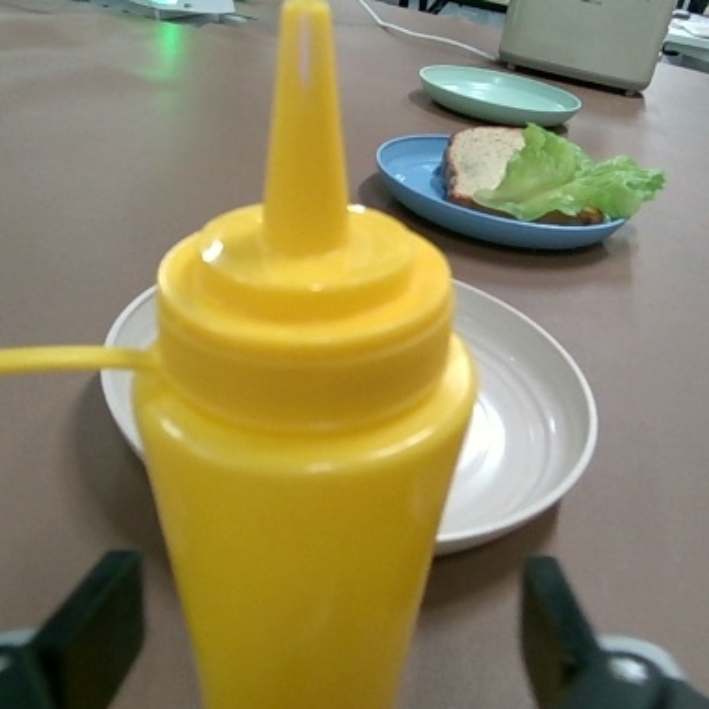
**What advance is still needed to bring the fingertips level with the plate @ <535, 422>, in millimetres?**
136 millimetres.

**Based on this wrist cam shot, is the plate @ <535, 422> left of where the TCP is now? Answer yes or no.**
No.

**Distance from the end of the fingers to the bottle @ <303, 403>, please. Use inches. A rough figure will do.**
4 inches.

